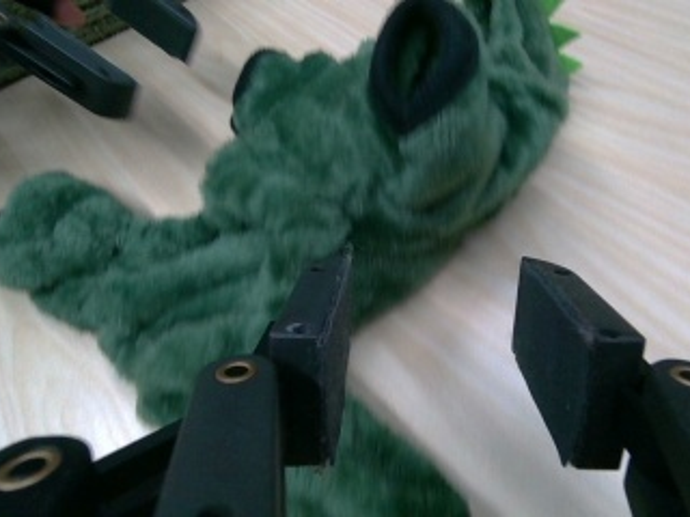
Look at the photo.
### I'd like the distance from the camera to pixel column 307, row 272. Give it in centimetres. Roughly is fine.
10 cm.

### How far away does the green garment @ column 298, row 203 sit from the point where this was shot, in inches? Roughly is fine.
7 in.

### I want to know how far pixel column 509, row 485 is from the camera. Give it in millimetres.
151 mm.

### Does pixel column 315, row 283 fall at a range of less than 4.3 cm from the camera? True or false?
False.

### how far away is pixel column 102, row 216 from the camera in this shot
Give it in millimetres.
213 mm.

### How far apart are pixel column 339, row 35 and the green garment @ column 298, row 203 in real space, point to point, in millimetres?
184 mm.

